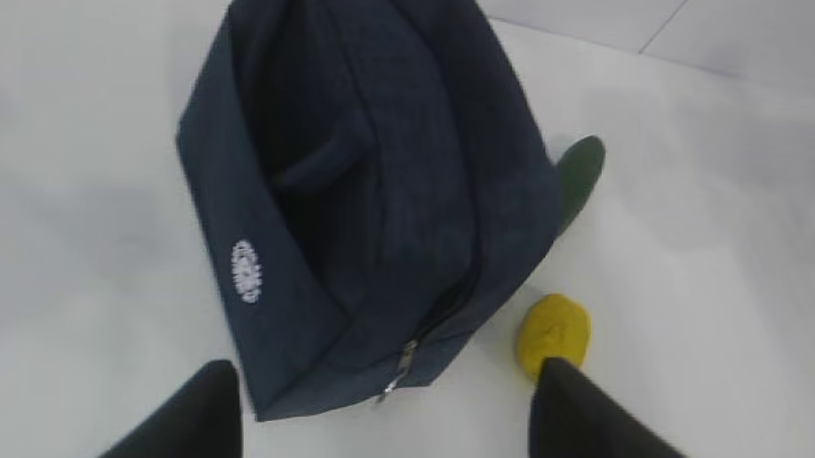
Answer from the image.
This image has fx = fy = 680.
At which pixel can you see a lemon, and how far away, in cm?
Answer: (554, 329), 46 cm
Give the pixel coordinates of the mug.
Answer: I can't tell, because I don't see any mug.
